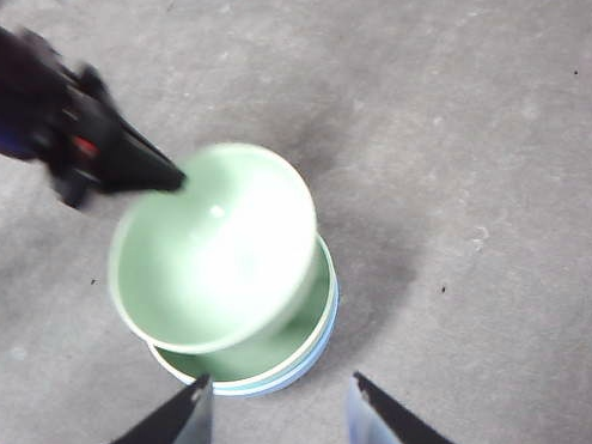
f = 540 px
Quick one: is the top green bowl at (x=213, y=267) leftward of the tool tip? Yes or no?
Yes.

How far does the arm still need to advance before the fingertips are even with the top green bowl? (in centimetres) Tell me briefly.
22.5 cm ahead.

